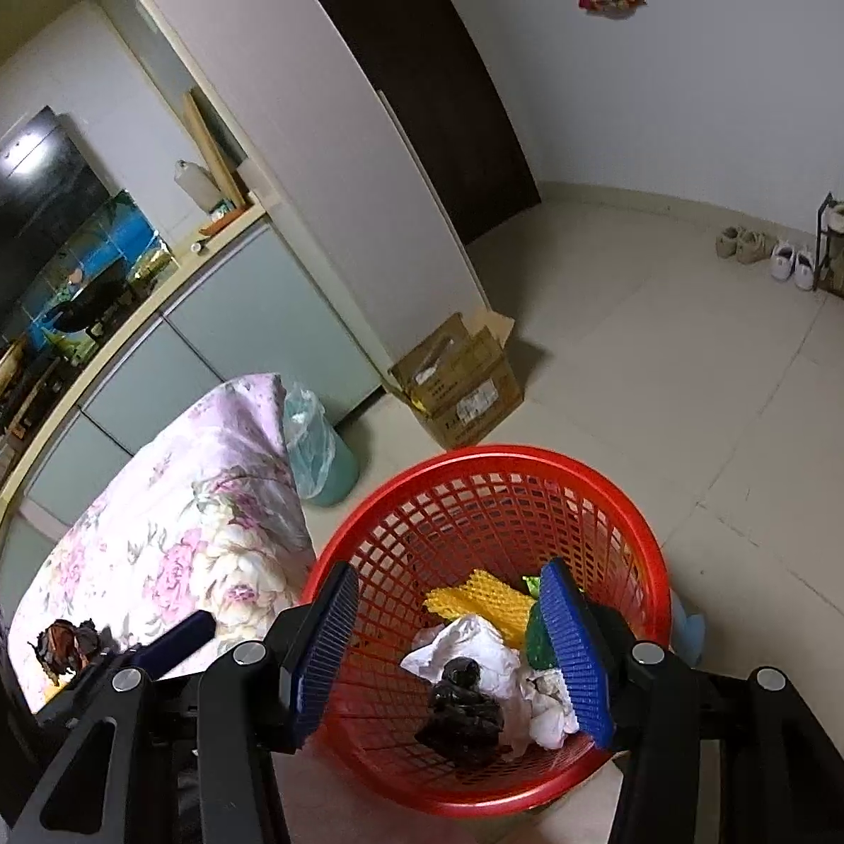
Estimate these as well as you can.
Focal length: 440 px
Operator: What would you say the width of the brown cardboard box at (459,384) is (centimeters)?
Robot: Approx. 28.3cm.
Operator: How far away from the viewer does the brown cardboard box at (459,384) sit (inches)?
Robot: Approx. 41.3in.
